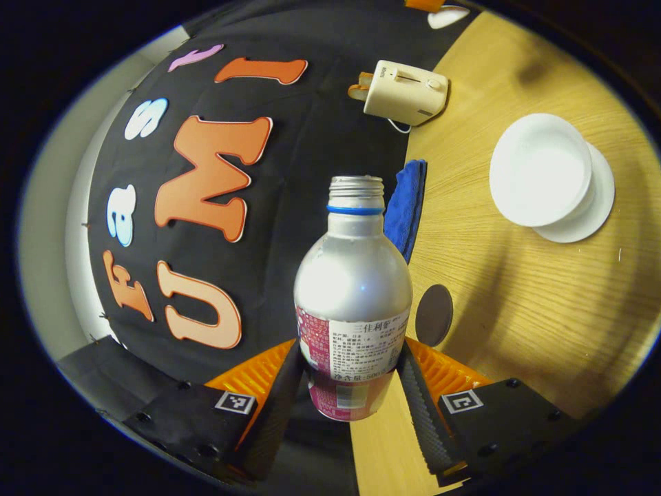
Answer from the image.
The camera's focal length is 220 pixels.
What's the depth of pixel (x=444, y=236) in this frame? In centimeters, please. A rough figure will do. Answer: 28 cm
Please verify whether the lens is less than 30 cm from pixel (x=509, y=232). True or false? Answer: true
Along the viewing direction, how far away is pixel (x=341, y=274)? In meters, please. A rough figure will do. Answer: 0.09 m
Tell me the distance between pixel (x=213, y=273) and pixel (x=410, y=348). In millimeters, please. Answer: 534 mm
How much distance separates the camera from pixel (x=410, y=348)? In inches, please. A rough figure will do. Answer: 4 in
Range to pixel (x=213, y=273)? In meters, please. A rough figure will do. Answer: 0.51 m
